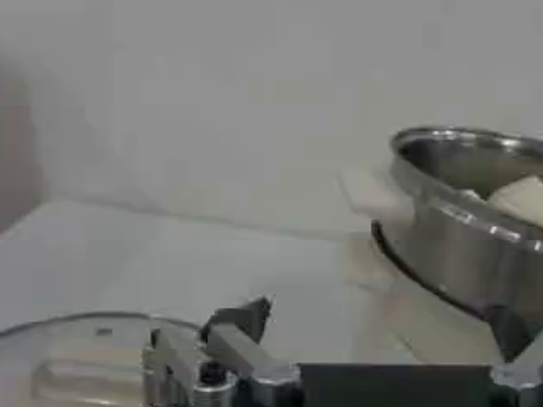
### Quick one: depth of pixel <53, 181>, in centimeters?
About 82.3 cm

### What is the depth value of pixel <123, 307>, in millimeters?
About 597 mm

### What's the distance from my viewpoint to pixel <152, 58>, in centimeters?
About 73.3 cm

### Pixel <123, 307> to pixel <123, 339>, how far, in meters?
About 0.069 m

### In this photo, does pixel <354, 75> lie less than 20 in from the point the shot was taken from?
No

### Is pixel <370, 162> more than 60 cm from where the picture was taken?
Yes

